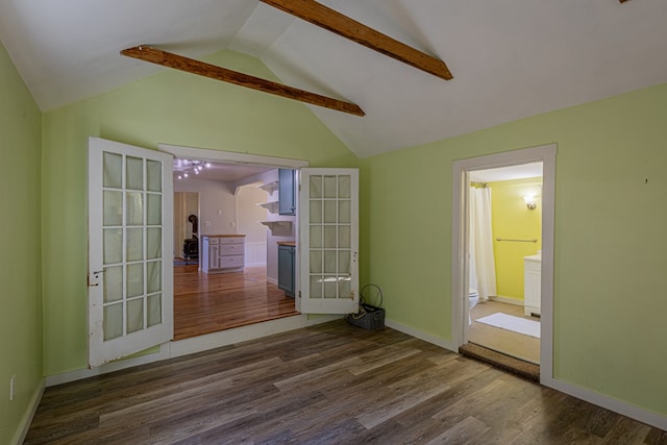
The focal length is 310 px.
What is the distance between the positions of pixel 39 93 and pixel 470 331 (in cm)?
488

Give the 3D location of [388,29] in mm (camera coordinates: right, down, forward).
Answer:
(470, -1657, 2639)

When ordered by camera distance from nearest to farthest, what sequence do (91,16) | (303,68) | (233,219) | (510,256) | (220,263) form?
(91,16) < (303,68) < (510,256) < (220,263) < (233,219)

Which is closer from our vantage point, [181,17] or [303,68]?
[181,17]

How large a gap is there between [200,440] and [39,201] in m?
2.34

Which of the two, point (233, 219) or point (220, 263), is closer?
point (220, 263)

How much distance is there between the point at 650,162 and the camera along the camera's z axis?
2.18 m

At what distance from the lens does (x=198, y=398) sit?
2.51 m

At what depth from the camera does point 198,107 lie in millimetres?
3447

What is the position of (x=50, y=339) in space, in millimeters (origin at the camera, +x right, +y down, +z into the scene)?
(-2476, 1022, 2688)

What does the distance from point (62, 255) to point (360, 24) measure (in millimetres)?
3169

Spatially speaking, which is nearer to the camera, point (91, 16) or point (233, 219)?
point (91, 16)

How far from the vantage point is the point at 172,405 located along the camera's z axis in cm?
242

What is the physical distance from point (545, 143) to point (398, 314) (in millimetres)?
2583

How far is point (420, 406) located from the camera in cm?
239

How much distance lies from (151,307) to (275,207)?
3.67 m

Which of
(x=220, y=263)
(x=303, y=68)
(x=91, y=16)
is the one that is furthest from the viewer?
(x=220, y=263)

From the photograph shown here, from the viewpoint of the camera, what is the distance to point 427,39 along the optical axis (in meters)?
2.54

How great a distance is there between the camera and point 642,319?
2.22 meters

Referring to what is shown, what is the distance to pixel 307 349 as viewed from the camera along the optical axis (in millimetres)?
3459

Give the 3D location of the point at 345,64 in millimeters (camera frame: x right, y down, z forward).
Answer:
(127, -1672, 3242)

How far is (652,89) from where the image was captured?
2.16 meters

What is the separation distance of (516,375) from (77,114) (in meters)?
4.72
